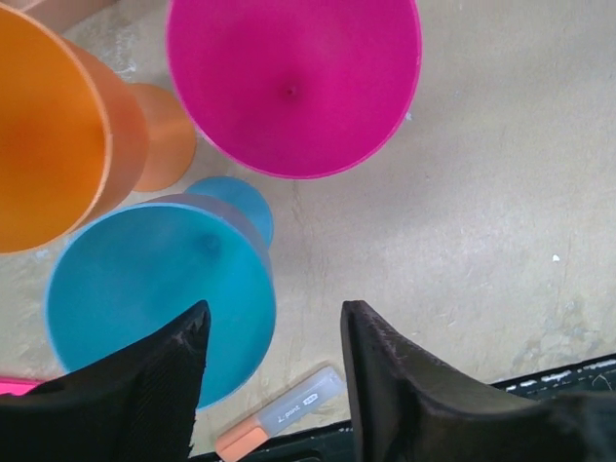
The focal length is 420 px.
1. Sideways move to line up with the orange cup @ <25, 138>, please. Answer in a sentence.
The off-center distance of the orange cup @ <25, 138> from the gripper centerline is 12.8 cm left.
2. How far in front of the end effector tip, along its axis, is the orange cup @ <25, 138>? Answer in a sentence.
In the pointing direction, the distance still to close between the jaws and the orange cup @ <25, 138> is 9.0 cm.
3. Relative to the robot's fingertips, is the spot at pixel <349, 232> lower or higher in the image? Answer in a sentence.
In the image, the spot at pixel <349, 232> appears higher than the robot's fingertips.
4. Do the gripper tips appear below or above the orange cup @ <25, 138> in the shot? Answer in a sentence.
In the shot, the gripper tips are below the orange cup @ <25, 138>.
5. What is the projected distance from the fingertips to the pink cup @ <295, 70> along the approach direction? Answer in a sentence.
Along where the gripper points, the separation between its tips and the pink cup @ <295, 70> is 14.3 cm.
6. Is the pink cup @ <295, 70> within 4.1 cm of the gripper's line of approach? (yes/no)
Yes
